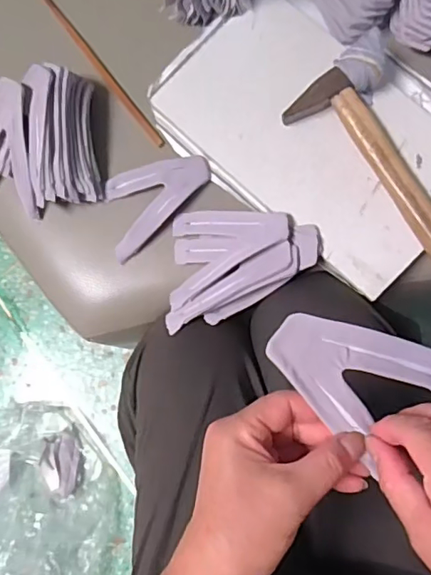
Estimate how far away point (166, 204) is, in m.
0.519
